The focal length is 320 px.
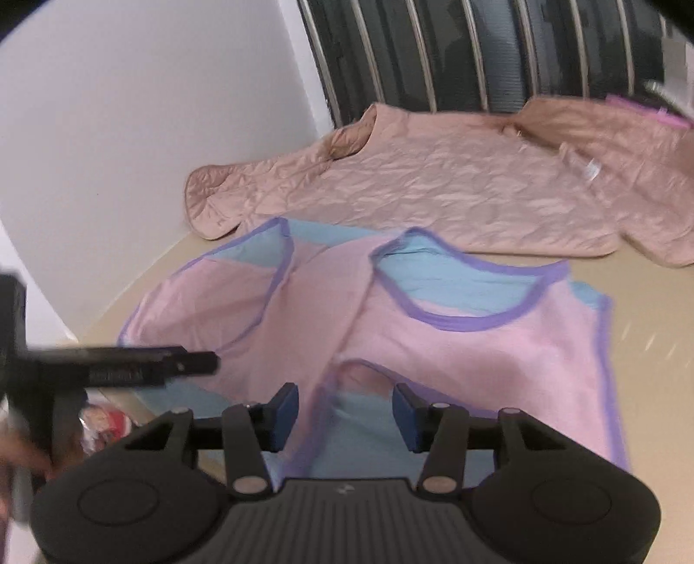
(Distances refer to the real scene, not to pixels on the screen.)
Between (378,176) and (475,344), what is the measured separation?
37.3 centimetres

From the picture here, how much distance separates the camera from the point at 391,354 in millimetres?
219

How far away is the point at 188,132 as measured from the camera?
0.508m

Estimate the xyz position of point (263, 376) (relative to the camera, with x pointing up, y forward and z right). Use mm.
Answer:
(-47, 238, -64)

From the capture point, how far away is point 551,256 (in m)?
0.263

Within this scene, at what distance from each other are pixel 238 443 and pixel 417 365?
0.508 ft

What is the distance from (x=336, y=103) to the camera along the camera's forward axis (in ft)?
2.396

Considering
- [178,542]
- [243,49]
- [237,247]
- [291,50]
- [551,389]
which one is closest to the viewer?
[178,542]

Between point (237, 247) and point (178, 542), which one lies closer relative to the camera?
point (178, 542)

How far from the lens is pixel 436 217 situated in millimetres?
349

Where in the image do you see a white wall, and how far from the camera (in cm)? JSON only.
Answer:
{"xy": [130, 109], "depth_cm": 38.0}

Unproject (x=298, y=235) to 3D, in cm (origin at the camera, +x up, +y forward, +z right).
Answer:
(9.5, 38.2, -5.9)

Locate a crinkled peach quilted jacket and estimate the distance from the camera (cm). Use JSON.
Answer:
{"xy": [455, 190], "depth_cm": 39.4}

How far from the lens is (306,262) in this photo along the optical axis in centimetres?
34.3

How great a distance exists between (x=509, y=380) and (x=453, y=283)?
0.337ft

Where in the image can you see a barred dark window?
(498, 47)

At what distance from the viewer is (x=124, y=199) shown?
0.424 meters

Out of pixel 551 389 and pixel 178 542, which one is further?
pixel 551 389

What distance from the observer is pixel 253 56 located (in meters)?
0.596

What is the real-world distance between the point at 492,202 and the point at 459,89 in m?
0.485
